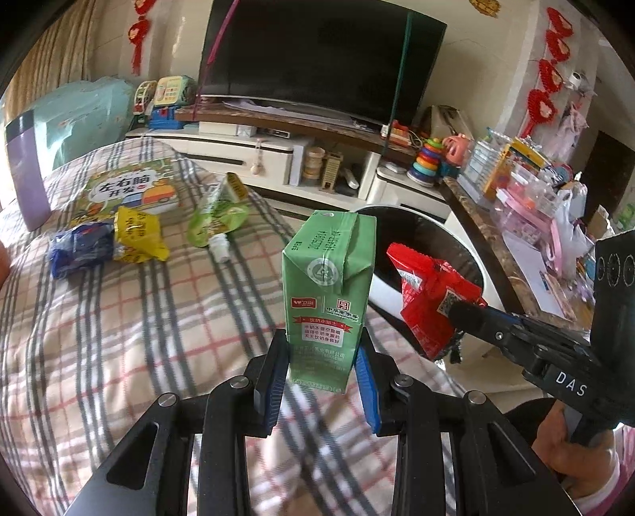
- point-to-point distance the upright green milk carton @ (x=327, y=278)–the TV cabinet @ (x=246, y=150): 46.5 inches
- d(the picture book @ (x=133, y=190), the yellow wrapper @ (x=138, y=235)): 5.4 inches
- distance from camera to the checked bedspread @ (x=117, y=339): 5.7 inches
- sensor-to-picture book @ (x=133, y=190) distance: 10.1 inches
- shallower of the upright green milk carton @ (x=327, y=278) and the yellow wrapper @ (x=138, y=235): The upright green milk carton
- camera distance difference the TV cabinet @ (x=246, y=150) vs the bin @ (x=431, y=235): 28.5 inches
